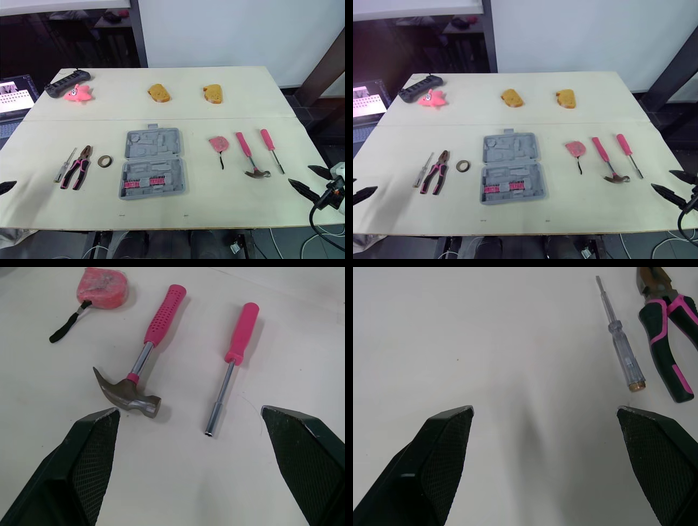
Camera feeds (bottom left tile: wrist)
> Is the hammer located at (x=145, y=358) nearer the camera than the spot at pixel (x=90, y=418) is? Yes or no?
no
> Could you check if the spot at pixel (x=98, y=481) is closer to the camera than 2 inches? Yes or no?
no
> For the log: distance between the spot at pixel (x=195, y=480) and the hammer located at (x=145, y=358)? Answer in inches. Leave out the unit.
5.0
